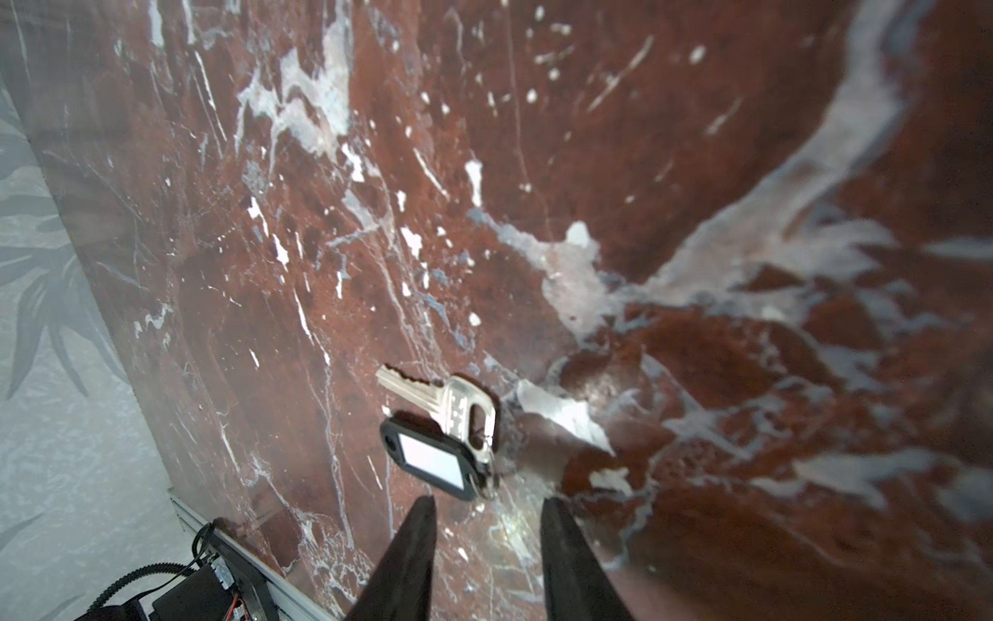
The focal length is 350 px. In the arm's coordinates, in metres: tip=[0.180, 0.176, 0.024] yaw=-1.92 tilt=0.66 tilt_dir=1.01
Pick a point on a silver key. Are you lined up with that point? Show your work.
Silver key: pixel (446, 402)
Going straight down, the gripper lands at: (510, 476)
Gap right in the picture ≈ -0.025 m
Gap up in the picture ≈ 0.015 m
Picture right, in the arm's axes = (cos(yaw), sin(yaw)) = (cos(-1.92), sin(-1.92)) = (-0.342, -0.940)
Picture up, in the arm's axes = (-sin(yaw), cos(yaw)) = (0.940, -0.342)
Move = gap right × picture right + gap up × picture up = -0.025 × (-0.342, -0.940) + 0.015 × (0.940, -0.342) = (0.023, 0.018) m
Target = tip + move = (0.180, 0.176) + (0.023, 0.018) = (0.203, 0.194) m
Length of the move = √(0.023² + 0.018²) = 0.029 m
Lined up (within 0.02 m)? 0.029 ≥ 0.02, so no
